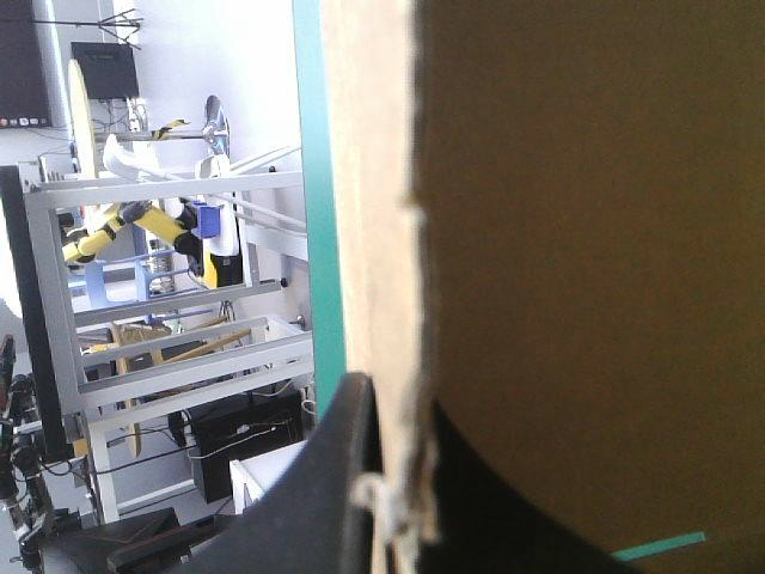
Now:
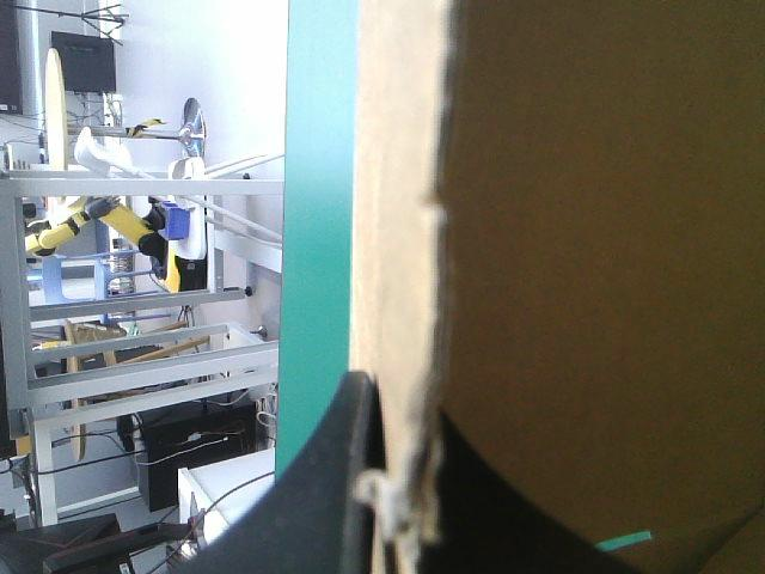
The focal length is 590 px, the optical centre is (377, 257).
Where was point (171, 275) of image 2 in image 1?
[208, 272]
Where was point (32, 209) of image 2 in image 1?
[70, 218]
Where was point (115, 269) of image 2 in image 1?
[154, 270]
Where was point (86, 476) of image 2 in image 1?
[143, 473]
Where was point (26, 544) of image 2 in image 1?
[91, 542]
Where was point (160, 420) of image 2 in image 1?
[209, 414]
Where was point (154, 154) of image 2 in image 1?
[181, 155]
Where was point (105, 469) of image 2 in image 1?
[161, 465]
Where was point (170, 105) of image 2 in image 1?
[192, 105]
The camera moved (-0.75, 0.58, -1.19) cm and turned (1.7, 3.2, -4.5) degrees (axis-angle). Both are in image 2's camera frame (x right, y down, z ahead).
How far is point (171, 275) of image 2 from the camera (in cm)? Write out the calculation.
Match in image 1: (208, 272)
Lens distortion: small
With the camera's turn undone = (208, 272) rotated by (-1.7, -3.2, 4.5) degrees = (170, 275)
Disparity in x = 170 − 171 = -1 px, too small to triangulate
Estimated depth ≈ 390.4 cm
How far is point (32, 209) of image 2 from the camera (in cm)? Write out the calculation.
Match in image 1: (70, 218)
Lens distortion: small
With the camera's turn undone = (70, 218) rotated by (-1.7, -3.2, 4.5) degrees = (31, 209)
Disparity in x = 31 − 32 = -1 px, too small to triangulate
Estimated depth ≈ 390.6 cm
